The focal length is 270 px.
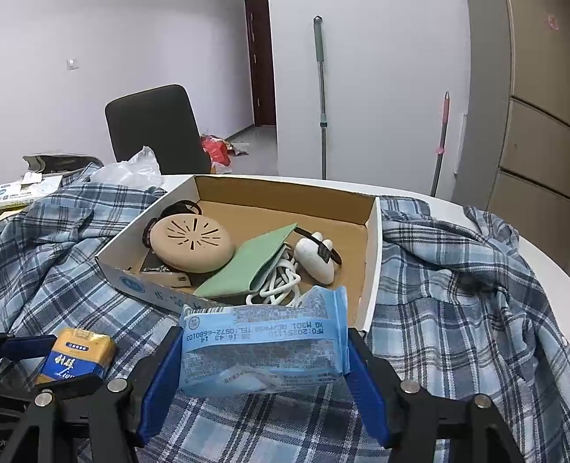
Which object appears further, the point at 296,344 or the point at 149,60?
the point at 149,60

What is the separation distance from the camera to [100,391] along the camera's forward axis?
0.058 m

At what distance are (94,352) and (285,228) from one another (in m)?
0.197

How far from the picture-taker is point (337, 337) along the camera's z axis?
99 millimetres

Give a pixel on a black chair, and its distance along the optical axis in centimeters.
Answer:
(155, 128), 93.6 centimeters

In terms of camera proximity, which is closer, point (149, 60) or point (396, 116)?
point (396, 116)

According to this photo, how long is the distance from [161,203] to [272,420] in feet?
0.844

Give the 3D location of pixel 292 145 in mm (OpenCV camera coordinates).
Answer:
(46, -451, 1383)

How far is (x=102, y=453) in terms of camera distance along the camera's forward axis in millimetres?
37

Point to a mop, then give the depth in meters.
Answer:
(321, 97), 1.187 meters

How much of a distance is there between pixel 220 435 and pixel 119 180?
1.310 ft

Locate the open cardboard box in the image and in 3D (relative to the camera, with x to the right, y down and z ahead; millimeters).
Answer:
(288, 195), at (4, -44, 325)

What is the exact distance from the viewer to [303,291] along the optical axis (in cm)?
23.1

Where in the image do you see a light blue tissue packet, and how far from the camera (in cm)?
(266,341), 9.4 cm

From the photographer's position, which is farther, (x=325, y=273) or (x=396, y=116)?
(x=396, y=116)

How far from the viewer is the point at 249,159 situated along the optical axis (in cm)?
281.2

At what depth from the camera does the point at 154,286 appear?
191mm

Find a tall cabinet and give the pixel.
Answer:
(550, 97)

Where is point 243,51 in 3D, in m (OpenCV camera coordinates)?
(-0.526, -2.637, 3.315)

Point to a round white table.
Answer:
[563,283]

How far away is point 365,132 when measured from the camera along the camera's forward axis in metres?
1.233

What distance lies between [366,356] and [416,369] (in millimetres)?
106

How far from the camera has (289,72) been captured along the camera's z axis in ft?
3.857
